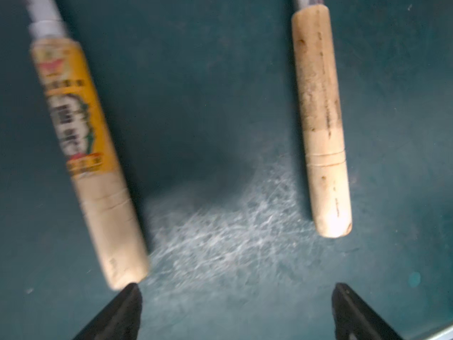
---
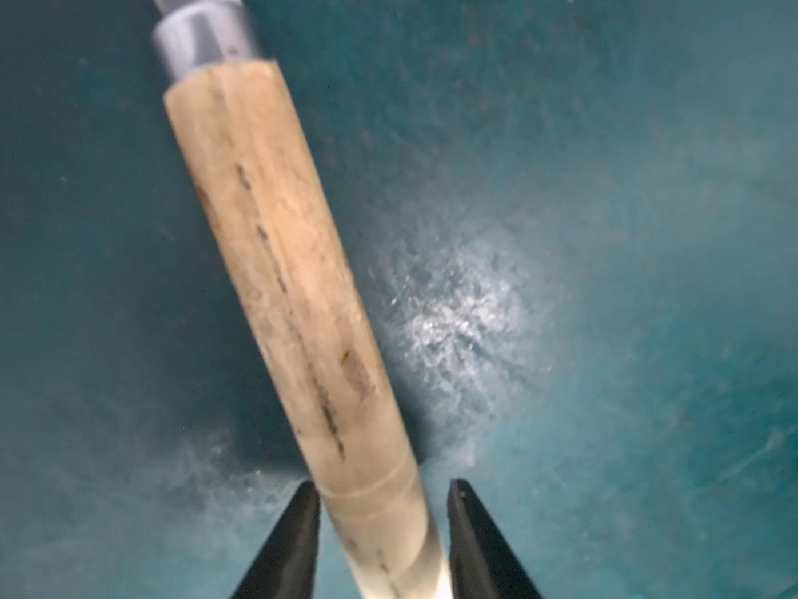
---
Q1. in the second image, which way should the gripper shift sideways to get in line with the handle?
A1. Left.

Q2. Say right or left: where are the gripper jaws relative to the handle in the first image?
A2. Left.

